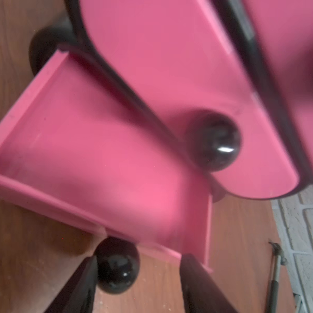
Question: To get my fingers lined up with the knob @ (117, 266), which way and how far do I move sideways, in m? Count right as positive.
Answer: -0.012

